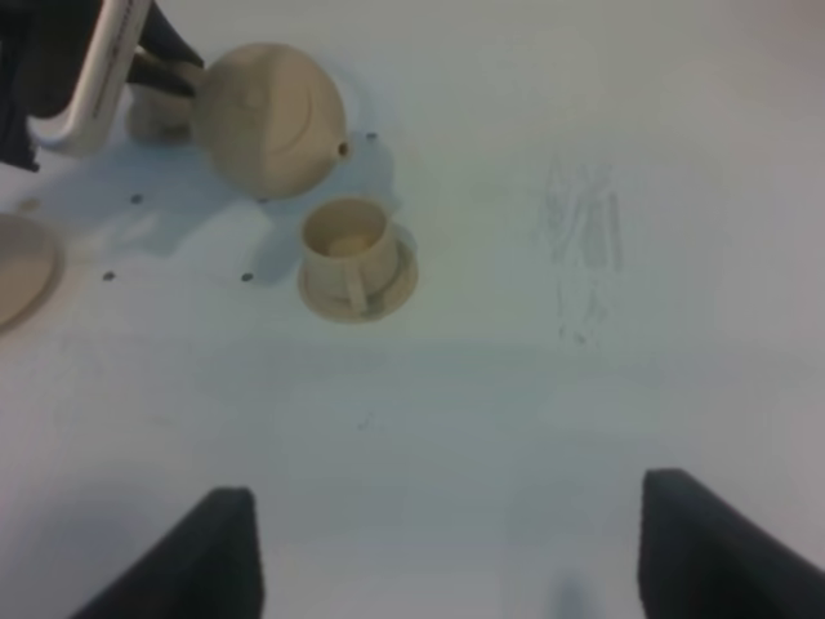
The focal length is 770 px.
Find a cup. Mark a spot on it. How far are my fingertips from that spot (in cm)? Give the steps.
Where the fingertips would meet: at (439, 513), depth ≈ 12.0 cm
Cup: at (356, 261), depth ≈ 41.6 cm
Ahead = object depth − fingertip depth = 41.6 − 12.0 = 29.6 cm
Right of the fingertips ≈ -3.3 cm
Down from the fingertips ≈ -5.9 cm
Straight-line distance = √(ahead² + right² + down²) = √(29.6² + (-3.3)² + (-5.9)²) = 30.4 cm
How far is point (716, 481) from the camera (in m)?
0.365
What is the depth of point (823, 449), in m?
0.370
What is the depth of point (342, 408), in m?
0.409
